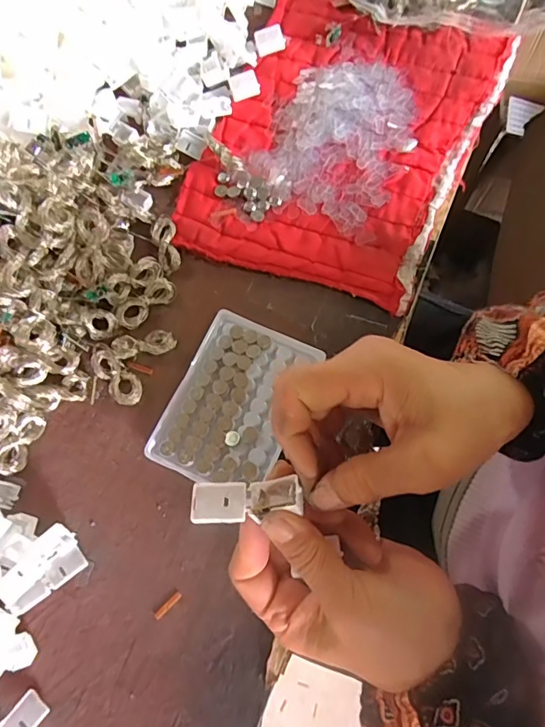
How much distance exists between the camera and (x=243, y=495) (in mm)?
247

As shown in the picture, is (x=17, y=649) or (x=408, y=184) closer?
(x=17, y=649)

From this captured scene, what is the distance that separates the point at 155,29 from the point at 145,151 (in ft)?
0.42

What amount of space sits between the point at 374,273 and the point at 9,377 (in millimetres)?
291

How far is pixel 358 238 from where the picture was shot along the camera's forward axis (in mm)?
405

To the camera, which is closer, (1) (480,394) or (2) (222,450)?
(1) (480,394)

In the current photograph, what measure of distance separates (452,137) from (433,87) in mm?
59

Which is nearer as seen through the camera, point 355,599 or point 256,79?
point 355,599

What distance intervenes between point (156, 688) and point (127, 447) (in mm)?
164

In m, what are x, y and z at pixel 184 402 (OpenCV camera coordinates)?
(-0.067, 0.030, 0.369)

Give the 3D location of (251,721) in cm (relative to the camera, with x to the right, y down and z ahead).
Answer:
(-1.4, 23.5, 31.7)

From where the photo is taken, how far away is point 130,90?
18.28 inches

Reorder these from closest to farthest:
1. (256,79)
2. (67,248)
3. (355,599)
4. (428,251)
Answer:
1. (355,599)
2. (67,248)
3. (428,251)
4. (256,79)

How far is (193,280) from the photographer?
16.07 inches

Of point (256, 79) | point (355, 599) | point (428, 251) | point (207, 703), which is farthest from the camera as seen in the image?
point (256, 79)

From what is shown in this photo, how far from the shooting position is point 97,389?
0.38 meters

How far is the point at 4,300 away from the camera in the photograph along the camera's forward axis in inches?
13.31

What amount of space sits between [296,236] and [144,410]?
19.0 centimetres

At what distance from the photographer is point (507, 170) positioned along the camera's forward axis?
1.01m

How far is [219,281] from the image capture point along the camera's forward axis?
40.6 cm

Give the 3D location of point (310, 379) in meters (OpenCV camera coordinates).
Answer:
(0.017, 0.007, 0.214)

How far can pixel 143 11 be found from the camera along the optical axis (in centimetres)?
44.2

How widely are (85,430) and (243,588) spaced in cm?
19.2
